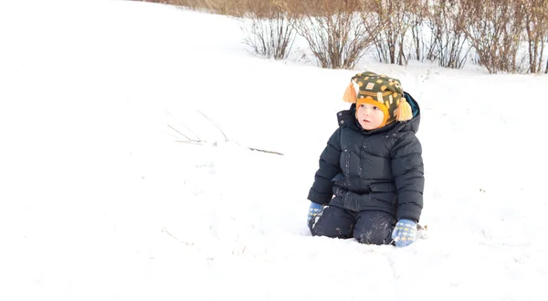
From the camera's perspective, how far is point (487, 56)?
7.66 metres

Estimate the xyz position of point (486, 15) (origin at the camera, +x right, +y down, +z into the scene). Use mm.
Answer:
(2666, -1697, 7539)

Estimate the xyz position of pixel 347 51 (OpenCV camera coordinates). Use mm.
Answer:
(968, -1299, 7906)

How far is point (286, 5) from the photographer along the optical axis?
8055 millimetres

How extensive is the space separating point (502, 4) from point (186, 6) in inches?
320

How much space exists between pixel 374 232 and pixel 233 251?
2.80 feet

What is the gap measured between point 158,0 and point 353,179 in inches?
496

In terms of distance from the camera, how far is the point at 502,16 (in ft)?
24.3

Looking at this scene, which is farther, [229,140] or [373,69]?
[373,69]

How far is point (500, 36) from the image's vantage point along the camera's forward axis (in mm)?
7484

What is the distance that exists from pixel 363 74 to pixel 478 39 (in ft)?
15.3

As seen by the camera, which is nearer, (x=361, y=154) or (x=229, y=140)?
(x=361, y=154)

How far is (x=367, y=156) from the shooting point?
3.54 m

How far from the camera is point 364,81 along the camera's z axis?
3494 mm

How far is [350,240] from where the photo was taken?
141 inches

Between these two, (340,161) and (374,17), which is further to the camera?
(374,17)

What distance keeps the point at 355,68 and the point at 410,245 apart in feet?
16.0

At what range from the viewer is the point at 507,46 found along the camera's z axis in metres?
7.47

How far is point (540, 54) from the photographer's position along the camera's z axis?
26.0 ft

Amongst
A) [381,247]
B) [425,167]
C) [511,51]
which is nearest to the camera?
[381,247]

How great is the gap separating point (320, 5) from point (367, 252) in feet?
16.8

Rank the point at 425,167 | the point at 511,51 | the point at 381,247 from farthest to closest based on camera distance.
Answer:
the point at 511,51 > the point at 425,167 > the point at 381,247

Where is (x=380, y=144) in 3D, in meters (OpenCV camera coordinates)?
(0.62, -0.04, 3.51)
